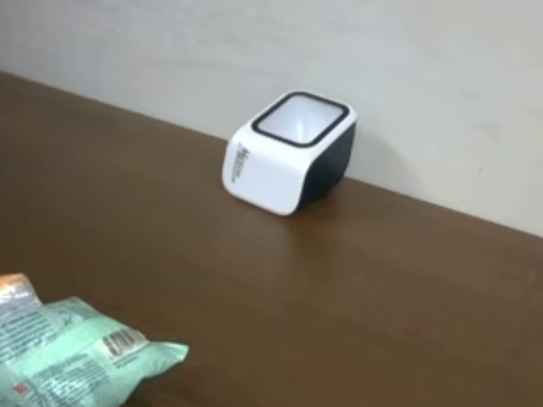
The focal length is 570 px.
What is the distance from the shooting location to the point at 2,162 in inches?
23.53

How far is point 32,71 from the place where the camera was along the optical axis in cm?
83.0

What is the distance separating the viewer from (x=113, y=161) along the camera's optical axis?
0.63 metres

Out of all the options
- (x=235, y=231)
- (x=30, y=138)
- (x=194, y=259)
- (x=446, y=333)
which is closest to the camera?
(x=446, y=333)

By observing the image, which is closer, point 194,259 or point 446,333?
point 446,333

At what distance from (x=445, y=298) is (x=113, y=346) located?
0.26 metres

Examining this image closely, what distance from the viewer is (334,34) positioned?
0.61 m

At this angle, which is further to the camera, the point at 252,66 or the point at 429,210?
the point at 252,66

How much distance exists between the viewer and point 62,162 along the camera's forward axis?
613 mm

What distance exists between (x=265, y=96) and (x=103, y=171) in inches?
7.78

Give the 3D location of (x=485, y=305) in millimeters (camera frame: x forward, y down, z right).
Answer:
(448, 84, 178)

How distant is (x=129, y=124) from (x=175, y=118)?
0.05m

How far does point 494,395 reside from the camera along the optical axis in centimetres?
35.2

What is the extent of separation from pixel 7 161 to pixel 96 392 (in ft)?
1.23

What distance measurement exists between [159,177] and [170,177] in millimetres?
10

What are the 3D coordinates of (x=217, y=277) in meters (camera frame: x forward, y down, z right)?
(0.450, 0.057, -0.039)

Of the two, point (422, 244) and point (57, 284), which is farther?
point (422, 244)

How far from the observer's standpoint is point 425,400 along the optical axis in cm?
34.3

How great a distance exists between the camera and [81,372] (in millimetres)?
294

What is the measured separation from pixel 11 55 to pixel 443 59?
575 millimetres

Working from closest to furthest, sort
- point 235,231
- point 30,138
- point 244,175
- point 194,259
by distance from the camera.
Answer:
point 194,259 < point 235,231 < point 244,175 < point 30,138

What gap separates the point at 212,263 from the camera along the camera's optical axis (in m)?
0.47

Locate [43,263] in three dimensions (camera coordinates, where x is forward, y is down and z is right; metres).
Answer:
(0.448, 0.045, -0.162)
